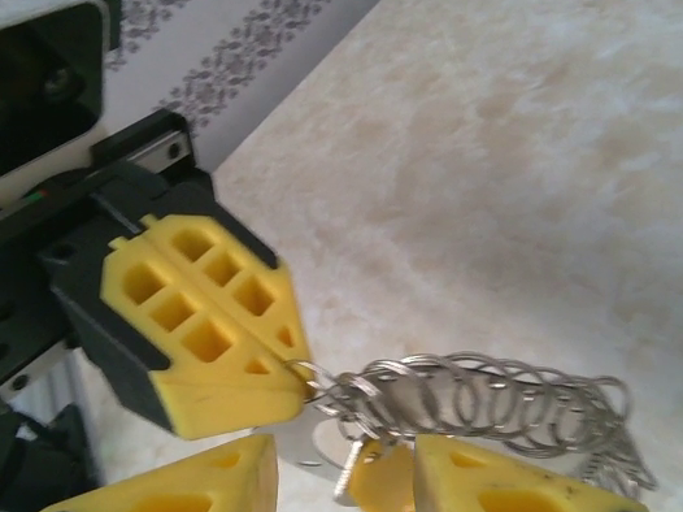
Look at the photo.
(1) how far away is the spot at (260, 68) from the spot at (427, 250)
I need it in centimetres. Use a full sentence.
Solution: distance from the spot at (427, 250) to the spot at (260, 68) is roughly 47.5 cm
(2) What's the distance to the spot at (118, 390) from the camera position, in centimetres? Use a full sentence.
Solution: The distance between the lens and the spot at (118, 390) is 14.9 cm.
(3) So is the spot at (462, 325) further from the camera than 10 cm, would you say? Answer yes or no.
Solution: Yes
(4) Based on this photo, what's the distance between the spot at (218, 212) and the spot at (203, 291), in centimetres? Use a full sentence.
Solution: distance from the spot at (218, 212) to the spot at (203, 291) is roughly 2.8 cm
